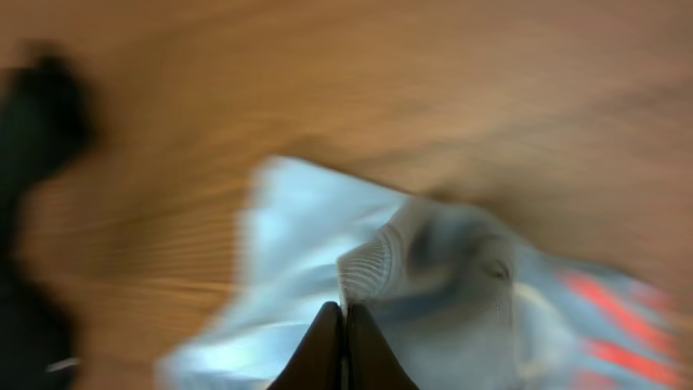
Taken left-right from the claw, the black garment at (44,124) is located 25.6 cm to the left.
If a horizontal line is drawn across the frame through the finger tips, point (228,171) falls above it.
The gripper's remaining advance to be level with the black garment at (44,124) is 22.1 cm.
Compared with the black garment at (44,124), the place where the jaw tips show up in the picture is lower.
